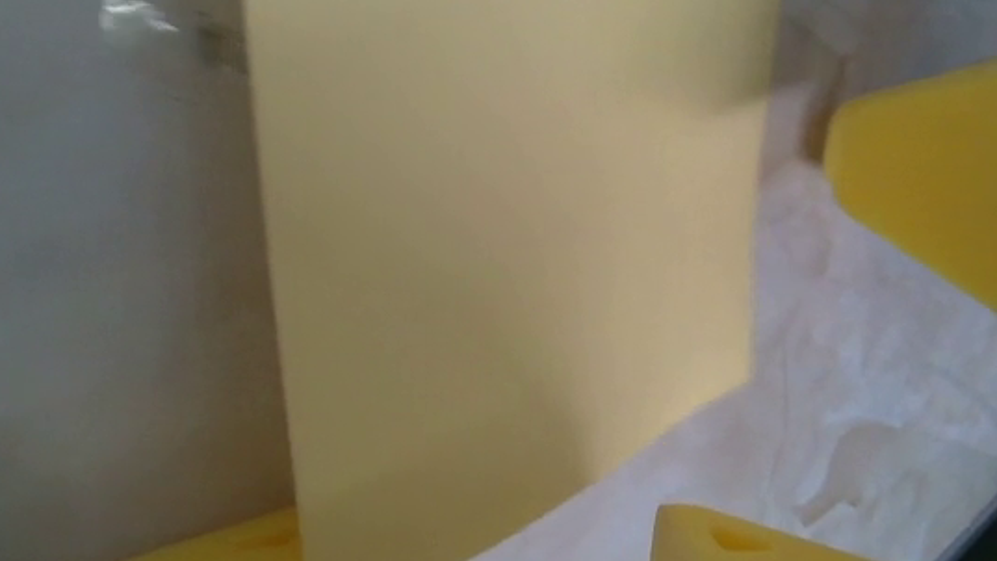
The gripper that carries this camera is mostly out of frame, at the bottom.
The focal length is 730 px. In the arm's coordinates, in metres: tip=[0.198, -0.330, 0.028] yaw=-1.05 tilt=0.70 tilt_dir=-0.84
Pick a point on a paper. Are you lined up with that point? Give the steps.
Paper: pixel (515, 208)
Where the gripper would land, going straight down: (477, 511)
Error right in the picture ≈ 0.010 m
Error up in the picture ≈ 0.039 m
Picture right, in the arm's axes = (cos(yaw), sin(yaw)) = (cos(-1.05), sin(-1.05)) = (0.498, -0.867)
Picture up, in the arm's axes = (-sin(yaw), cos(yaw)) = (0.867, 0.498)
Move = error right × picture right + error up × picture up = 0.010 × (0.498, -0.867) + 0.039 × (0.867, 0.498) = (0.039, 0.011) m
New position = tip + move = (0.198, -0.330) + (0.039, 0.011) = (0.237, -0.319) m
Distance to move = √(0.039² + 0.011²) = 0.041 m
Lined up (within 0.02 m)? 0.041 ≥ 0.02, so no
